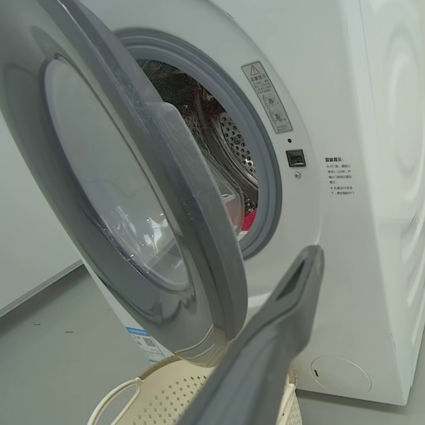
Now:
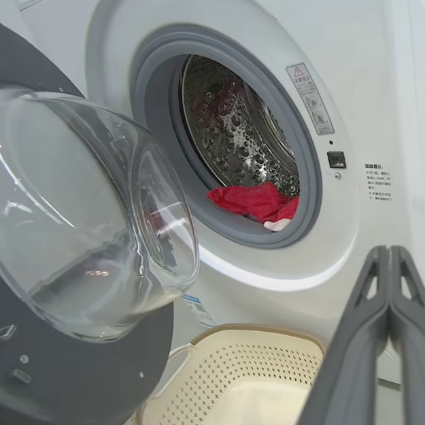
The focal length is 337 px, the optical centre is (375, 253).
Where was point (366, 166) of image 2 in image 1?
[326, 160]
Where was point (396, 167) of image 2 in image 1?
[357, 160]
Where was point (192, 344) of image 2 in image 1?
[140, 378]
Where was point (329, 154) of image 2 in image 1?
[288, 152]
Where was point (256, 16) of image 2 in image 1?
[209, 17]
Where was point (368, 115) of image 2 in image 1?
[326, 107]
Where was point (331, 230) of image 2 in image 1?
[294, 235]
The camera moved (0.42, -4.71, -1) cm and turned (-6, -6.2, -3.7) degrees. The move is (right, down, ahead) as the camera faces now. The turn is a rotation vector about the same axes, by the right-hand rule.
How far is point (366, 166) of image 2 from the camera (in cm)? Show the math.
In image 1: (326, 160)
Lens distortion: small
With the camera's turn undone = (326, 160) rotated by (6, 6.2, 3.7) degrees = (369, 120)
Disparity in y = 120 - 166 = -46 px
Pixels from centre = 120 - 253 = -133 px
Depth = (focal length * move down - pixels from centre * move ahead) / disparity = (337 * (-4.71) - (-133) * (-1)) / (-46) = (-1587.27 - 133) / (-46) = -1720.27 / (-46) = 37.4 cm
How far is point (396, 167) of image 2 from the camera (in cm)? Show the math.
In image 1: (357, 160)
Lens distortion: small
With the camera's turn undone = (357, 160) rotated by (6, 6.2, 3.7) degrees = (401, 121)
Disparity in y = 121 - 167 = -46 px
Pixels from centre = 121 - 253 = -132 px
Depth = (focal length * move down - pixels from centre * move ahead) / disparity = (337 * (-4.71) - (-132) * (-1)) / (-46) = (-1587.27 - 132) / (-46) = -1719.27 / (-46) = 37.4 cm
